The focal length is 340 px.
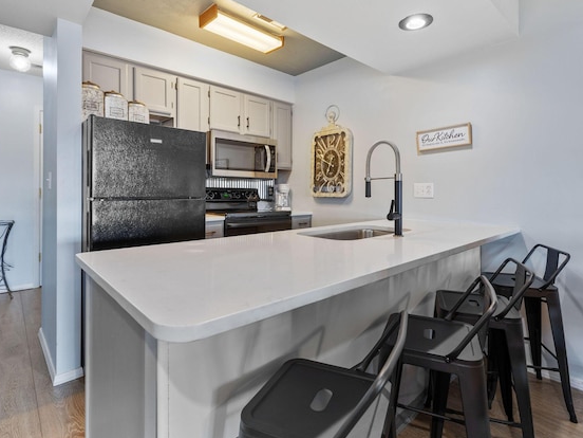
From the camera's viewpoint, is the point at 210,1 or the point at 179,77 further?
the point at 179,77

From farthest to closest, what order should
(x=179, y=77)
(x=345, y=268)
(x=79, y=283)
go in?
(x=179, y=77)
(x=79, y=283)
(x=345, y=268)

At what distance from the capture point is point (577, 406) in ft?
5.96

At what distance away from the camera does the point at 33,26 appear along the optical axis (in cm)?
198

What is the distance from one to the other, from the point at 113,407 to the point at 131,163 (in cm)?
146

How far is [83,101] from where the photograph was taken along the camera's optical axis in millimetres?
2235

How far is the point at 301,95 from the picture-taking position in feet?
12.1

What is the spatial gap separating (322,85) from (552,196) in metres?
2.25

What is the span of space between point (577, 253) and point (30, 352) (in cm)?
354

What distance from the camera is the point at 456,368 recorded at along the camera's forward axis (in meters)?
1.04

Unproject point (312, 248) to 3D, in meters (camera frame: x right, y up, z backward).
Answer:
(0.08, -0.11, -1.31)

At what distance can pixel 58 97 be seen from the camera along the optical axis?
194 cm

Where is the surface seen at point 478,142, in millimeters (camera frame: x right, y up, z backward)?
(1303, 533, -2366)

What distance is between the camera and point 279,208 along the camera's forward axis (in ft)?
12.1

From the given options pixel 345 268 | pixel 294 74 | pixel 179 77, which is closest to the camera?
pixel 345 268

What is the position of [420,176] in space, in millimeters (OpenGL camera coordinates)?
(1026, 340, -2696)

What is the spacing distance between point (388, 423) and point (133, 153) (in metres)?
1.92

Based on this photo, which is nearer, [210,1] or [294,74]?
[210,1]

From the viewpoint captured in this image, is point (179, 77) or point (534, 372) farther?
point (179, 77)

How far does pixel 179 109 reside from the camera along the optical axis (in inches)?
114

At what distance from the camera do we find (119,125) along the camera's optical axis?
1.98 meters

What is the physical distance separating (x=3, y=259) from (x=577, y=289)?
502cm

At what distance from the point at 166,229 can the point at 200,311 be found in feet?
5.67
